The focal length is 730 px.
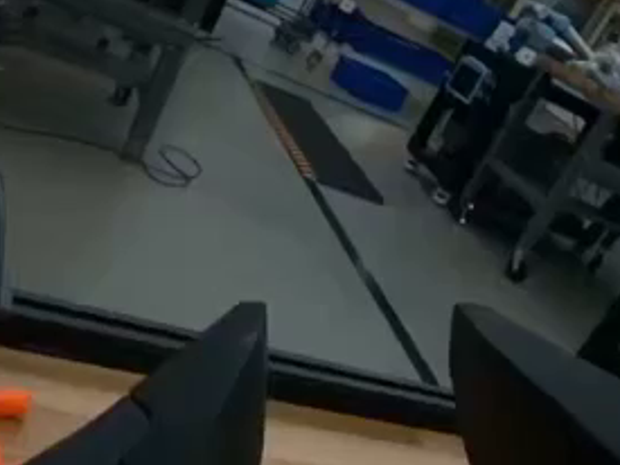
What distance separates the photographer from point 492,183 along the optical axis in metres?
4.107

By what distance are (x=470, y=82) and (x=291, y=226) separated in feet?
6.083

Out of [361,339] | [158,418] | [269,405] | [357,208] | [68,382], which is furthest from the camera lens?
[357,208]

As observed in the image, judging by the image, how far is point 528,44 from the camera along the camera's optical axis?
3.976 metres

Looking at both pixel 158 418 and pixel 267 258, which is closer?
pixel 158 418

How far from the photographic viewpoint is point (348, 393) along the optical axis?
0.417 meters

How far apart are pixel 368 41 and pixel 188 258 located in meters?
3.328

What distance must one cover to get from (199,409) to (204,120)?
359.8 centimetres

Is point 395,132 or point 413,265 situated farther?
point 395,132

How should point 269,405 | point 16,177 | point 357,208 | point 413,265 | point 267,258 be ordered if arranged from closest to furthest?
point 269,405, point 16,177, point 267,258, point 413,265, point 357,208

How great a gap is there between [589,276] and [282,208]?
211.5 centimetres

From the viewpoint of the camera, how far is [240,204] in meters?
2.897

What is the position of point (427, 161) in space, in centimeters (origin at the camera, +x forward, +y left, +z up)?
(446.5, -71.4, 43.5)

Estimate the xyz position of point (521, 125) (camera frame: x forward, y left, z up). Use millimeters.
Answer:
(3933, -1139, 577)

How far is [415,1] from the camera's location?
16.444 ft

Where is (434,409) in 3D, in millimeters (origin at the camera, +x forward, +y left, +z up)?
(446, -75, -107)

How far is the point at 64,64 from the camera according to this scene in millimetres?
3247

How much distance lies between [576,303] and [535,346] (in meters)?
3.926

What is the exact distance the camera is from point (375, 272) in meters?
2.950

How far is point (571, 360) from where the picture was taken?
0.085 meters

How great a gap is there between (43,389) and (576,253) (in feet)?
13.918

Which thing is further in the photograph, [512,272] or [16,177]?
[512,272]

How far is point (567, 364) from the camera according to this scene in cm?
8.3
